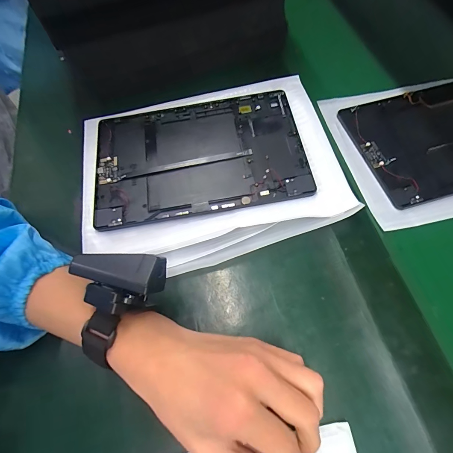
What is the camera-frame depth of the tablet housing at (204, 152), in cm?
35.0
